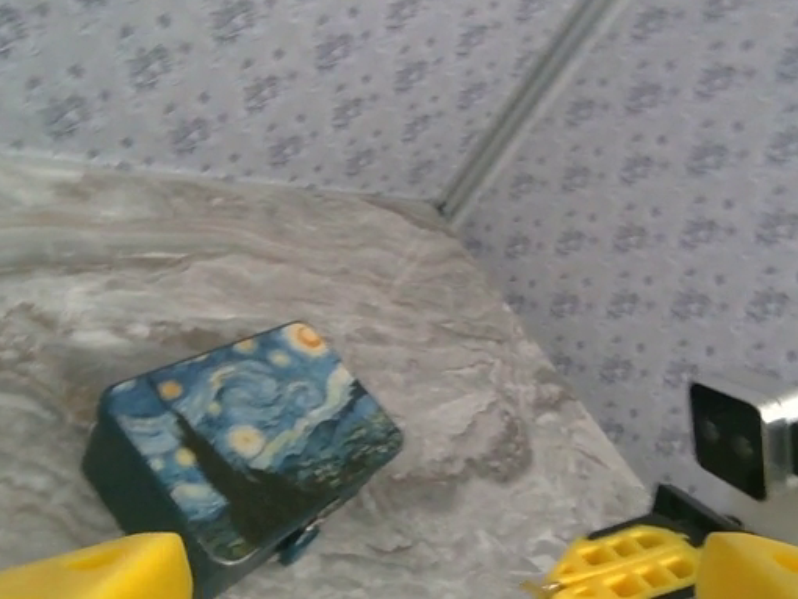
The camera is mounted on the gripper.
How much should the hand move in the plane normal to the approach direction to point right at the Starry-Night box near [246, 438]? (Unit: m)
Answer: left: 0.120 meters, then down: 0.150 meters
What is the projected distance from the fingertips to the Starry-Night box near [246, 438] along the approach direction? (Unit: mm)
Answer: 247 millimeters
